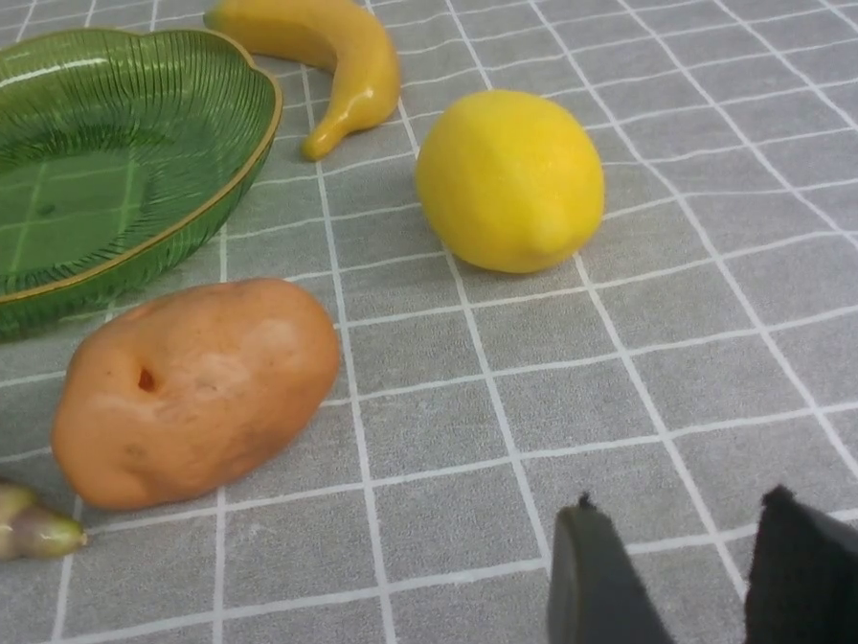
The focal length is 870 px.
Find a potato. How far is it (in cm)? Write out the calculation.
Location: (202, 375)
Edges: (53, 454), (332, 326)
Span in the image = √((332 - 53)² + (454 - 326)²) = 307 px
Actual span ≈ 9.1 cm
Distance from the camera = focal length · actual span / span in the image = 870 · 9.1 / 307 = 25.8 cm
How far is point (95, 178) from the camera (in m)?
0.45
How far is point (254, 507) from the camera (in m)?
0.28
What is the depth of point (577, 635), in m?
0.08
